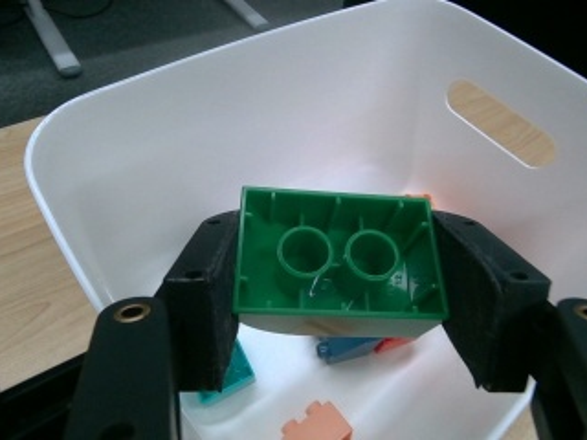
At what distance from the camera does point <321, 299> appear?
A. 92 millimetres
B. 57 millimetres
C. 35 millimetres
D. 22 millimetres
A
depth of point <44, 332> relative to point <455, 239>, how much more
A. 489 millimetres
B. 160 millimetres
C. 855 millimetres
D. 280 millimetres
B
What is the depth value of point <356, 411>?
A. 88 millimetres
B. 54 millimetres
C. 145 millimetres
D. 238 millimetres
D
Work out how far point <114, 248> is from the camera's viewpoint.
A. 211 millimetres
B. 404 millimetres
A
